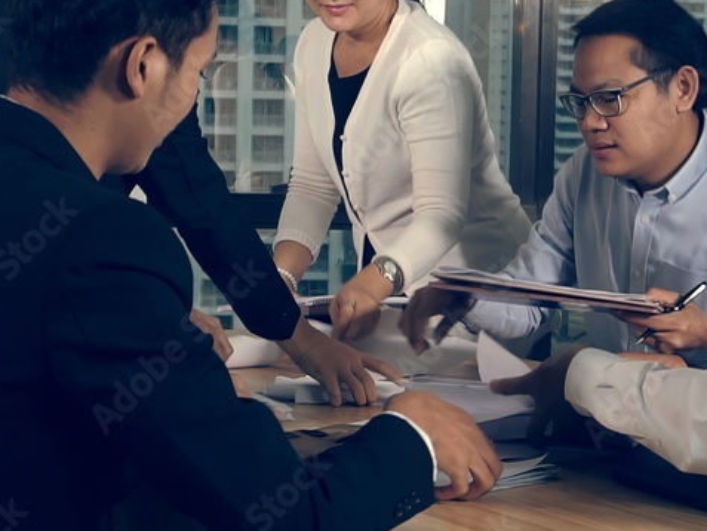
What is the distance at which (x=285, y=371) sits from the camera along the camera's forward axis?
2.23m

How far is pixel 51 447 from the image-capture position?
104 cm

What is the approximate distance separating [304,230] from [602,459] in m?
1.55

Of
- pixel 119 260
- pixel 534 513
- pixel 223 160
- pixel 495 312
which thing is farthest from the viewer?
pixel 223 160

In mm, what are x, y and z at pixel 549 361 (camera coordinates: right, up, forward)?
(239, -117, 1697)

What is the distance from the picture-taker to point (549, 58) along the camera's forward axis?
4460 millimetres

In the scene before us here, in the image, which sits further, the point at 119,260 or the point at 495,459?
the point at 495,459

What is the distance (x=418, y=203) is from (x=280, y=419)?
1113 mm

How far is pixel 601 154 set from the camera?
89.0 inches

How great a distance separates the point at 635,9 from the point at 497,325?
581mm

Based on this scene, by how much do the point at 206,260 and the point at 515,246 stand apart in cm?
132

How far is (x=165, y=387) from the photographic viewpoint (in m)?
1.00

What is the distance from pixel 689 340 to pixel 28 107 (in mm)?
1030

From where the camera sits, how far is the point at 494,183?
9.87 feet

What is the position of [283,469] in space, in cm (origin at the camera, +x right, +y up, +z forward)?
(-5, -15, 105)

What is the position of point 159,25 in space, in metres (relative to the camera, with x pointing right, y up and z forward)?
(-0.16, 0.20, 1.15)

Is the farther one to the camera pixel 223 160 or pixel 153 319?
pixel 223 160

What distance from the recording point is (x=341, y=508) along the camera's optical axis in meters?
1.10

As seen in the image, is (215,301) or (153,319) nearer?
(153,319)

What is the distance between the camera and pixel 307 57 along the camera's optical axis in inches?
123

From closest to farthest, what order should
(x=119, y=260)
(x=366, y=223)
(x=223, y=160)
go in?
(x=119, y=260) < (x=366, y=223) < (x=223, y=160)

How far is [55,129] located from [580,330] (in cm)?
369

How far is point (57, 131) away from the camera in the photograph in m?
1.12
